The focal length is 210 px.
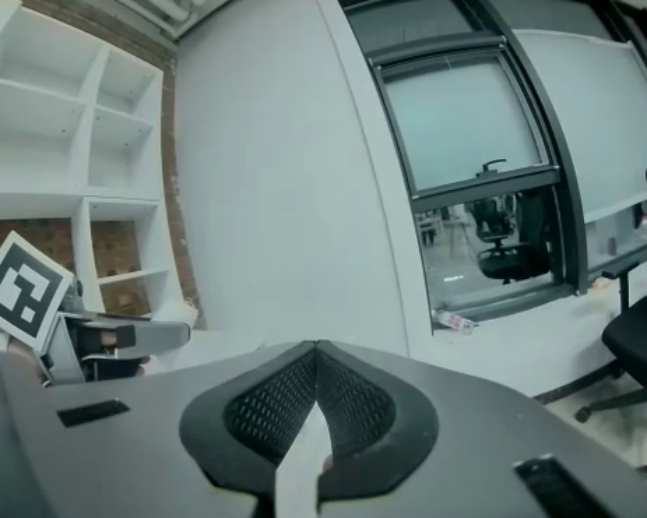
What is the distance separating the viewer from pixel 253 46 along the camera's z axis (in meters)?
0.724

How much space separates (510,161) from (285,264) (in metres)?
1.197

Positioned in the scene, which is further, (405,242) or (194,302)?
(194,302)

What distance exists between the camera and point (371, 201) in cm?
72.4

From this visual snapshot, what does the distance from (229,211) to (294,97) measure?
22.55 inches

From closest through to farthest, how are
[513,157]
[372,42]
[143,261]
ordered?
[143,261] < [513,157] < [372,42]

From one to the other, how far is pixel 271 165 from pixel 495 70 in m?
1.308

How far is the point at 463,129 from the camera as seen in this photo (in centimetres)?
81.7

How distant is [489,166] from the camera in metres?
0.804

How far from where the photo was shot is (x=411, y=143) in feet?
2.966

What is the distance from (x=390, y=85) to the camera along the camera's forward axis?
86.7 centimetres

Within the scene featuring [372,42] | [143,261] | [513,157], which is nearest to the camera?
[143,261]

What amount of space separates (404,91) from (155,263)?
4.530ft

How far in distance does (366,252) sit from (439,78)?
39.70 inches

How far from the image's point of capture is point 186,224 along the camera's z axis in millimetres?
979

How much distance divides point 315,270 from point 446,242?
69.0cm

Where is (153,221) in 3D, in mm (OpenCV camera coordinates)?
(-622, -124, 640)

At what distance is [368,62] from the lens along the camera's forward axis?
0.784 m

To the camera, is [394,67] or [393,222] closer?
[393,222]

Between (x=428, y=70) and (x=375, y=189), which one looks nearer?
(x=375, y=189)

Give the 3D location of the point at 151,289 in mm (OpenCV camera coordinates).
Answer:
(-671, 136, 700)

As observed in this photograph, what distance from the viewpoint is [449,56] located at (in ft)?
2.306

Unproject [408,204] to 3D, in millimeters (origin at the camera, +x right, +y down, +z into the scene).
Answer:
(295, -184, 682)
